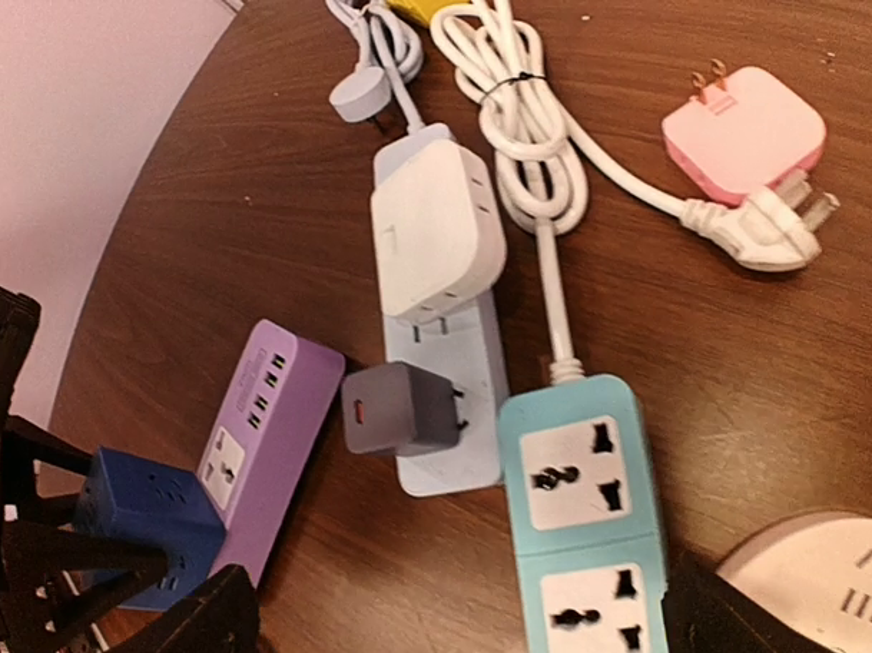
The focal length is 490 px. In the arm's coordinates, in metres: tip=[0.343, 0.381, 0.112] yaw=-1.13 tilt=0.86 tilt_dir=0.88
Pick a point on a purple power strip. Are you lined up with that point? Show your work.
Purple power strip: at (285, 380)
Spot straight below the gripper: (550, 563)
Gap right in the image ≈ -0.117 m
Gap up in the image ≈ 0.076 m
Image right, in the arm's axes = (cos(yaw), sin(yaw)) = (cos(-1.13), sin(-1.13)) = (0.427, -0.904)
Image up, in the arm's axes = (-sin(yaw), cos(yaw)) = (0.904, 0.427)
Move = gap right × image right + gap up × image up = -0.117 × (0.427, -0.904) + 0.076 × (0.904, 0.427) = (0.019, 0.138) m
New position = tip + move = (0.343, 0.381) + (0.019, 0.138) = (0.362, 0.519) m
Distance to move = √(0.019² + 0.138²) = 0.139 m
Lined up (within 0.02 m)? 0.139 ≥ 0.02, so no
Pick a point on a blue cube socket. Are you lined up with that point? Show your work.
Blue cube socket: at (136, 500)
Spot straight below the gripper: (550, 563)
Gap right in the image ≈ -0.164 m
Gap up in the image ≈ 0.014 m
Image right, in the arm's axes = (cos(yaw), sin(yaw)) = (cos(-1.13), sin(-1.13)) = (0.427, -0.904)
Image up, in the arm's axes = (-sin(yaw), cos(yaw)) = (0.904, 0.427)
Move = gap right × image right + gap up × image up = -0.164 × (0.427, -0.904) + 0.014 × (0.904, 0.427) = (-0.057, 0.154) m
New position = tip + move = (0.343, 0.381) + (-0.057, 0.154) = (0.286, 0.535) m
Distance to move = √((-0.057)² + 0.154²) = 0.164 m
Lined up (within 0.02 m)? 0.164 ≥ 0.02, so no
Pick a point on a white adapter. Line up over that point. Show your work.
White adapter: at (438, 235)
Spot straight below the gripper: (550, 563)
Gap right in the image ≈ -0.025 m
Gap up in the image ≈ 0.115 m
Image right, in the arm's axes = (cos(yaw), sin(yaw)) = (cos(-1.13), sin(-1.13)) = (0.427, -0.904)
Image up, in the arm's axes = (-sin(yaw), cos(yaw)) = (0.904, 0.427)
Move = gap right × image right + gap up × image up = -0.025 × (0.427, -0.904) + 0.115 × (0.904, 0.427) = (0.093, 0.072) m
New position = tip + move = (0.343, 0.381) + (0.093, 0.072) = (0.436, 0.453) m
Distance to move = √(0.093² + 0.072²) = 0.118 m
Lined up to begin with (within 0.02 m)? 0.118 ≥ 0.02, so no
